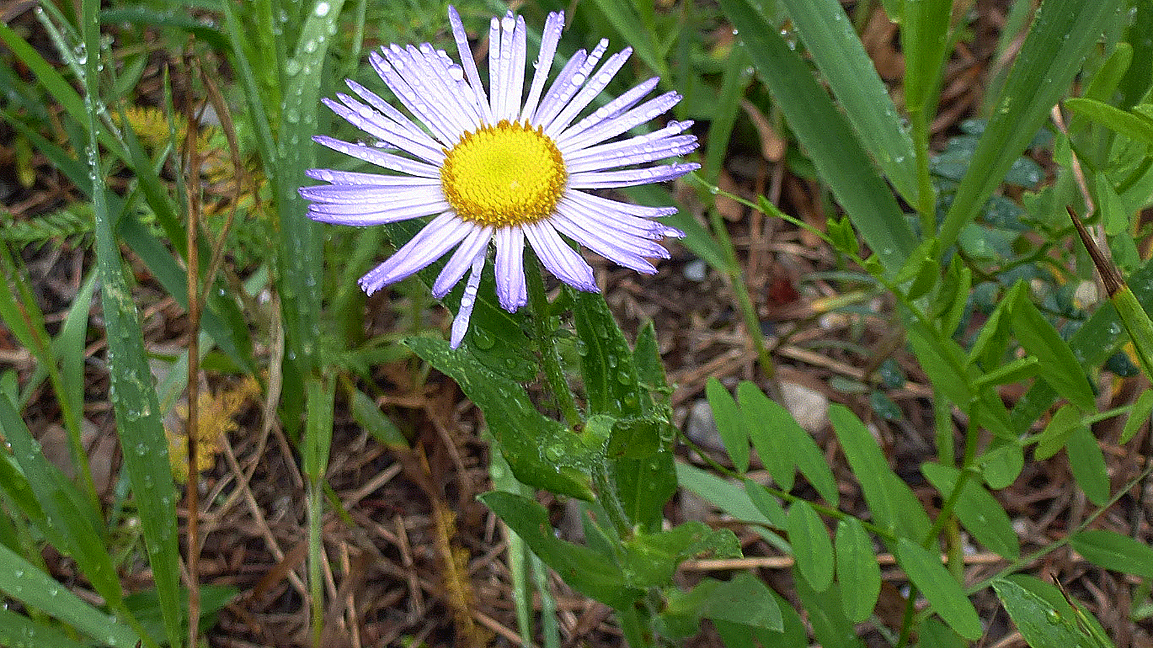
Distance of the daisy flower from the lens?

roughly 5.6 in

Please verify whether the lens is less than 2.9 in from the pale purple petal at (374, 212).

nope

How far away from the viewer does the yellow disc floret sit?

roughly 5.5 in

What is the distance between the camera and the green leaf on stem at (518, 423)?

roughly 5.8 in

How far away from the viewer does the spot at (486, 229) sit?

roughly 5.4 in

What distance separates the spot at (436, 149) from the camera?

roughly 5.7 in

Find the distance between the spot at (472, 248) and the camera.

roughly 5.3 in

